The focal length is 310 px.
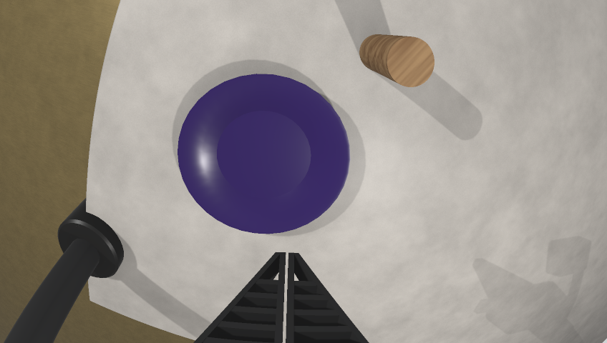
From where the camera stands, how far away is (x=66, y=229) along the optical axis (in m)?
0.284

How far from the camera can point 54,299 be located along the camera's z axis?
21.0cm

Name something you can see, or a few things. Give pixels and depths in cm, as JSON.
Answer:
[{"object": "plate", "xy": [263, 153], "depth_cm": 27.5}, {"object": "cylinder", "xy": [398, 58], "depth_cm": 17.4}]

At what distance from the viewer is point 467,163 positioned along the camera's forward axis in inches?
11.57

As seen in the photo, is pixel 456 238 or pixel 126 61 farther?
pixel 456 238

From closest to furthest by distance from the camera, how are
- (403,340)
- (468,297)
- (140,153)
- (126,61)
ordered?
(126,61) < (140,153) < (468,297) < (403,340)

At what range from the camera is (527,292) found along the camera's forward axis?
0.407 metres

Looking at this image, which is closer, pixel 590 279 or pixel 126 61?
pixel 126 61

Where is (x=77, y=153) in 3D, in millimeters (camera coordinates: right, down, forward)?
(-803, -62, 906)

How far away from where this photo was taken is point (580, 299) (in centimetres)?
45.8

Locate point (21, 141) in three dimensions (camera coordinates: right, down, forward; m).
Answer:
(-1.102, -0.119, 0.863)

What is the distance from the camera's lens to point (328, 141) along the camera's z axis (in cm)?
26.4

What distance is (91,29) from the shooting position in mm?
735

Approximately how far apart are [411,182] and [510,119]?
5.10 inches

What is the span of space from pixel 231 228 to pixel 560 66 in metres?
0.405

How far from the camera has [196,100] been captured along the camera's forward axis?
0.835 feet

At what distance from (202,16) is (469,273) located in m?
0.431

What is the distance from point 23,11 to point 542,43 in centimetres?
135.3
